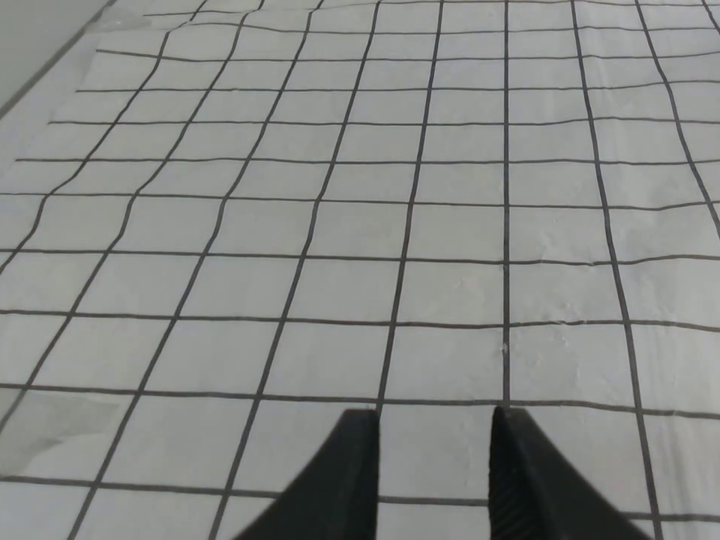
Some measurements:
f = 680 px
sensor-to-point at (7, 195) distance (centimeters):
38
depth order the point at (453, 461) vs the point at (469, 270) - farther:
point at (469, 270)
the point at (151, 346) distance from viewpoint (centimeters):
29
